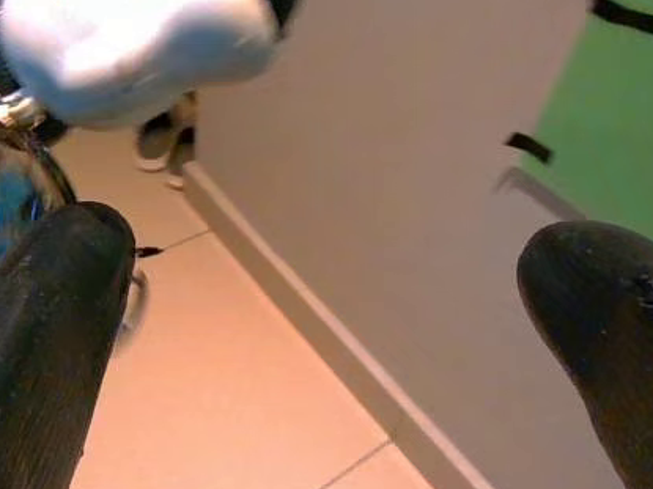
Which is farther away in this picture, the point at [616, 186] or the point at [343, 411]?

The point at [343, 411]

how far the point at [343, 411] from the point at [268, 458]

Roughly 5.5 in

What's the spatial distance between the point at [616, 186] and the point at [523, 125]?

Roughly 4.0 in

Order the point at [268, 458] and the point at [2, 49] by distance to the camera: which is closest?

The point at [2, 49]

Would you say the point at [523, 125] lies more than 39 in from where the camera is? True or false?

False

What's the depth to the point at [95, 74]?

Roughly 3.3 in

